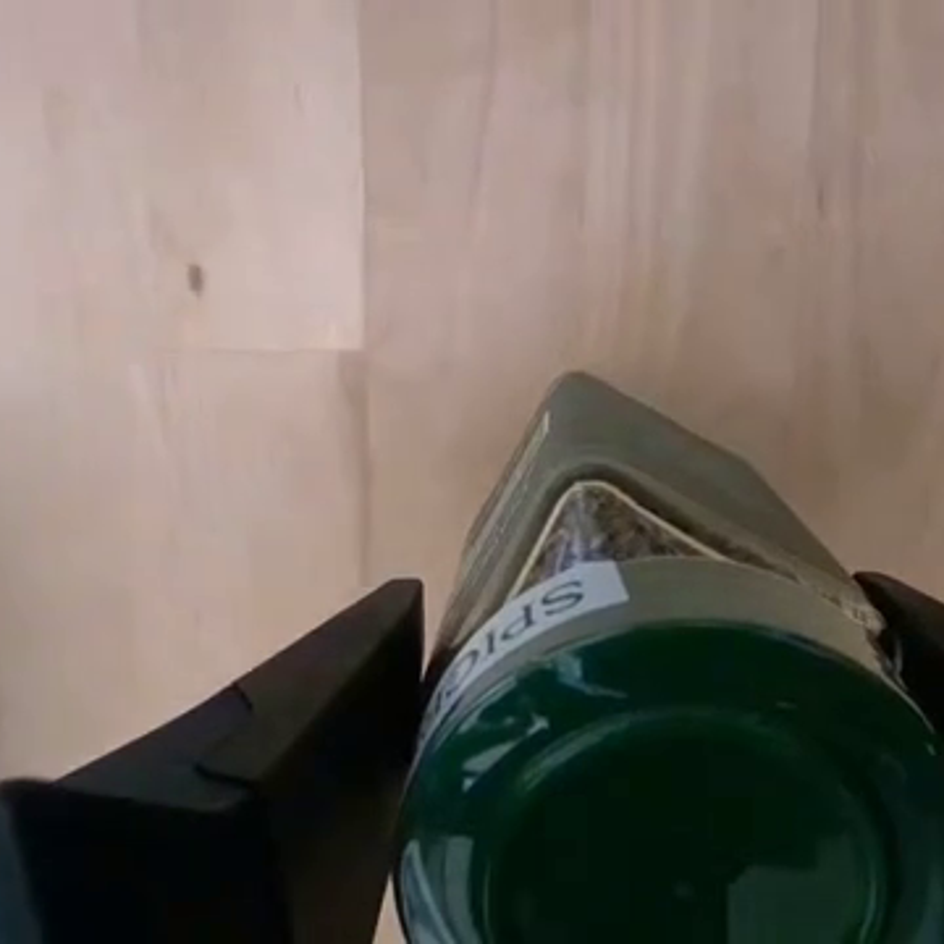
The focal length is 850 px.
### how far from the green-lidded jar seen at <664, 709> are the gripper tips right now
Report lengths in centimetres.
Estimated at 4.8cm.

